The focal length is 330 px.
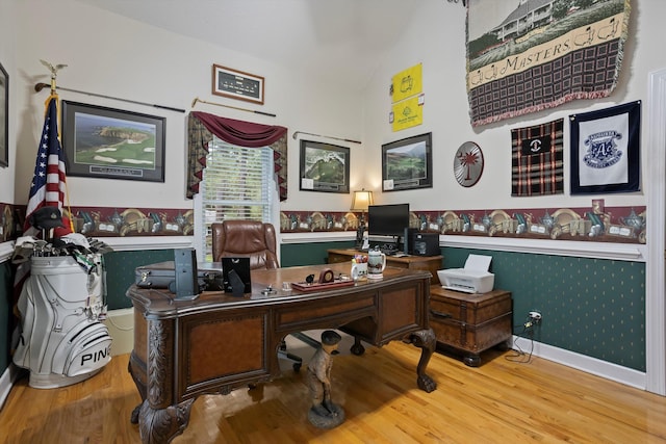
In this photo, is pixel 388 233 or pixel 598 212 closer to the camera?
pixel 598 212

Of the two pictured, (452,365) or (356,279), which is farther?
(452,365)

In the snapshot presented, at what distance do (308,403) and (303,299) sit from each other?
937 mm

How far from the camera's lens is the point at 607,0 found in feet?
8.07

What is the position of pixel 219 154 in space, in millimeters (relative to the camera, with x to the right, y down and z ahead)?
(-1275, -757, 3688)

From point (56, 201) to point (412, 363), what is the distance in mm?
3152

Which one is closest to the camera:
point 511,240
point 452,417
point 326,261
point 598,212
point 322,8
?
point 452,417

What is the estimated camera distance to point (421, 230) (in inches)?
156

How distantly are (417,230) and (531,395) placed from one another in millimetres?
1965

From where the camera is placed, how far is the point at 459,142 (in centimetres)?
357

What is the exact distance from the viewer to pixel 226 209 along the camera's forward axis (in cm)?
376

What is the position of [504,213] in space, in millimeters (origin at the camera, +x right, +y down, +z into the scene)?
(1651, -80, 3178)

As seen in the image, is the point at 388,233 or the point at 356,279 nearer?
the point at 356,279

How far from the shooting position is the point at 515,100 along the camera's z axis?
3.04 m

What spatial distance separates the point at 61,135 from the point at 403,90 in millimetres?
3616

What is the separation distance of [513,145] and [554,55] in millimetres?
769

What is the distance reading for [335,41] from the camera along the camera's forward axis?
13.4ft

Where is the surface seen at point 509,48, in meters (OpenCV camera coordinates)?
(1.65, -1.63, 3.09)

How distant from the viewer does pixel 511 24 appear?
3.07m

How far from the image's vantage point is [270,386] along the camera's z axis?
2.38 meters

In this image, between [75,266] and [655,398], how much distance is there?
4171 millimetres

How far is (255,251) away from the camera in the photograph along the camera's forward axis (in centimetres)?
300

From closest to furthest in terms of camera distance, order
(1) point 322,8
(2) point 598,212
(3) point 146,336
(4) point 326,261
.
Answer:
1. (3) point 146,336
2. (2) point 598,212
3. (1) point 322,8
4. (4) point 326,261
